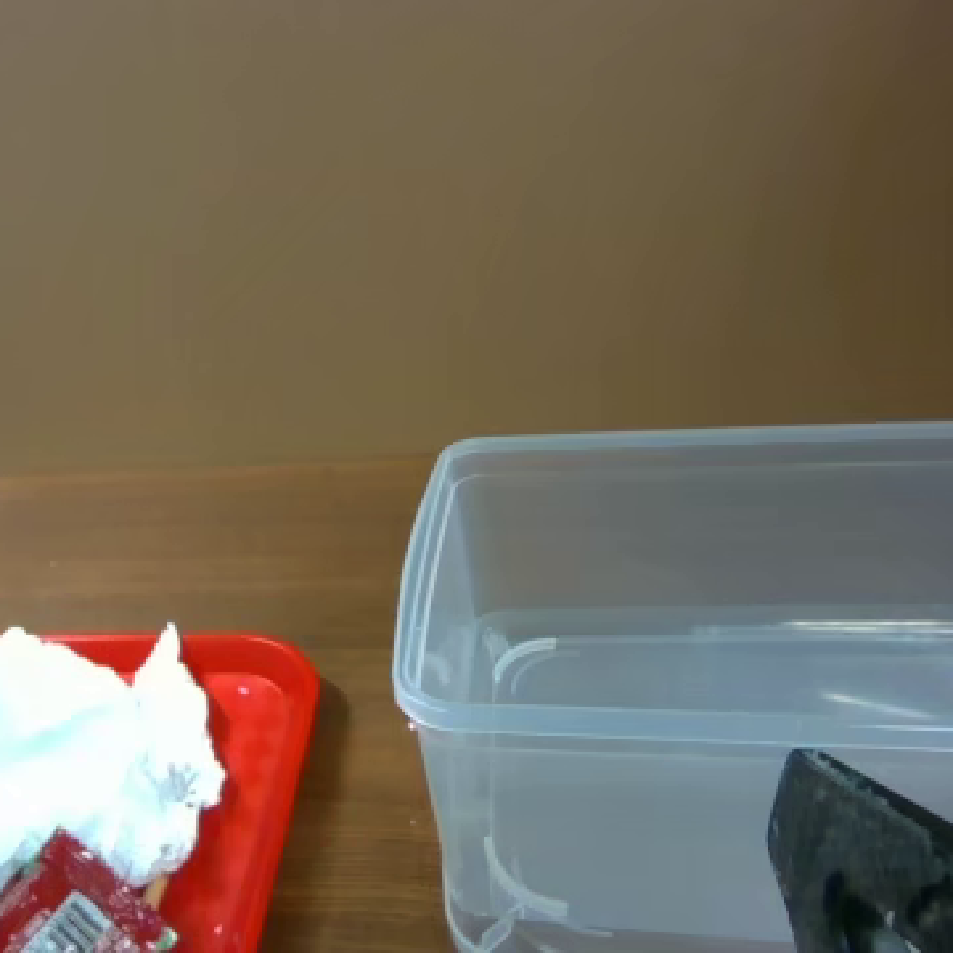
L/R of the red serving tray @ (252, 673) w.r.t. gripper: left
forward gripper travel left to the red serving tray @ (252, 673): 26.2 centimetres
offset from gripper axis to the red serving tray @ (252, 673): left by 5.3 centimetres, then down by 18.7 centimetres
